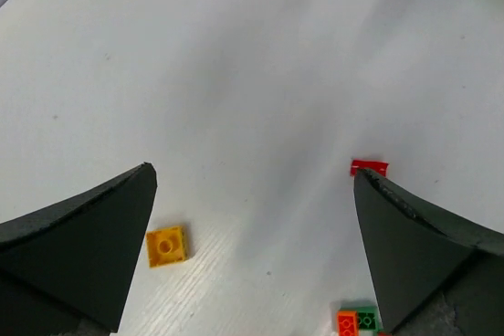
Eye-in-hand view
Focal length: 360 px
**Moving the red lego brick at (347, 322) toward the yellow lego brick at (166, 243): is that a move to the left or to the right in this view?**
left

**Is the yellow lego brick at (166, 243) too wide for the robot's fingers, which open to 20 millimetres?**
yep

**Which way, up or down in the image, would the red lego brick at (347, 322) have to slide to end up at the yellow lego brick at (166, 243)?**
up

